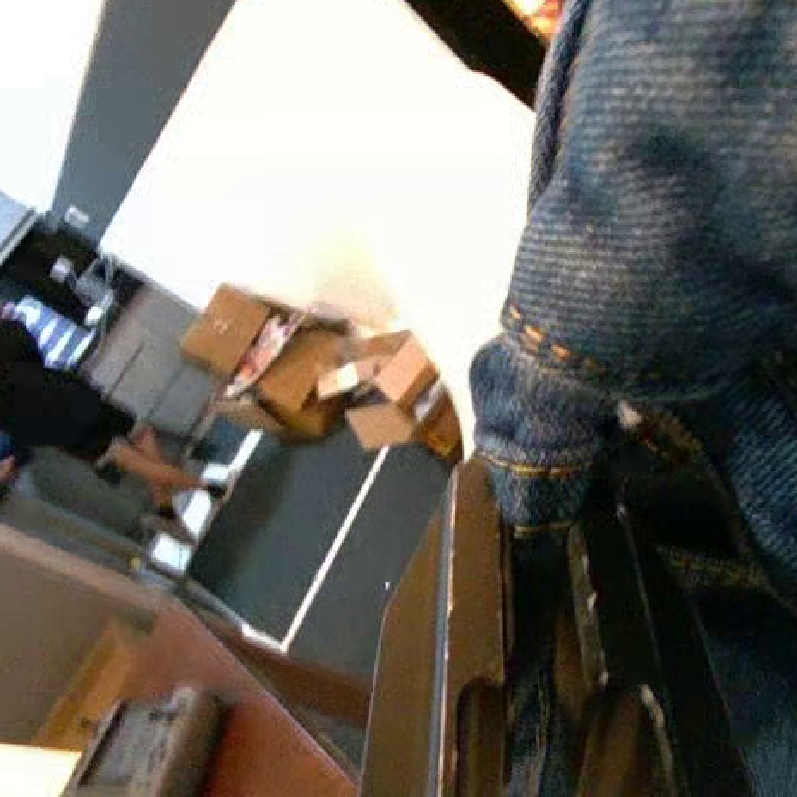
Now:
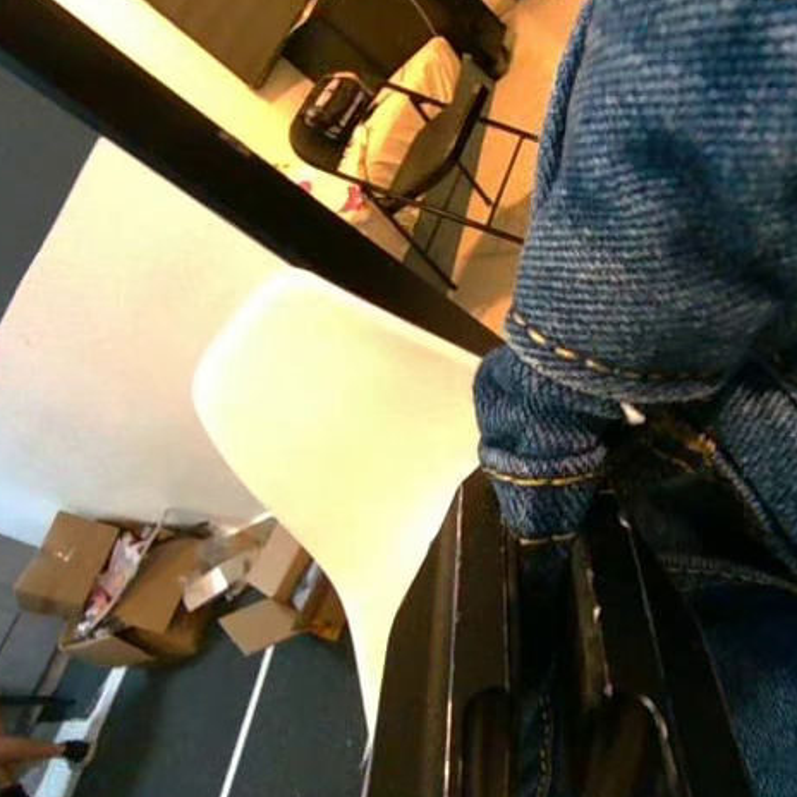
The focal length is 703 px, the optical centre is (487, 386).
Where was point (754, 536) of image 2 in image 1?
on the gripper
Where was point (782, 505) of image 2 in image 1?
on the gripper
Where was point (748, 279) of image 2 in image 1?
on the gripper
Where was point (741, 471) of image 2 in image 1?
on the gripper
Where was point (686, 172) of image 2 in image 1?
on the gripper
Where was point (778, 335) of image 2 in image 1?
on the gripper
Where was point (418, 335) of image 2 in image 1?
hidden
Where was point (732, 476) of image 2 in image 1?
on the gripper
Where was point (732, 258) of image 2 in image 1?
on the gripper
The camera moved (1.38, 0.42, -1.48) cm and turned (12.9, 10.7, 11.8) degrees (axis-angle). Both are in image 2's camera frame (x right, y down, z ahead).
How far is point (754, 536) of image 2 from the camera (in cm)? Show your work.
Match in image 1: it moves with the camera, so can't triangulate
Estimated depth: about 8.8 cm
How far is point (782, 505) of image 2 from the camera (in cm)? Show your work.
Match in image 1: it moves with the camera, so can't triangulate
Estimated depth: about 8.1 cm
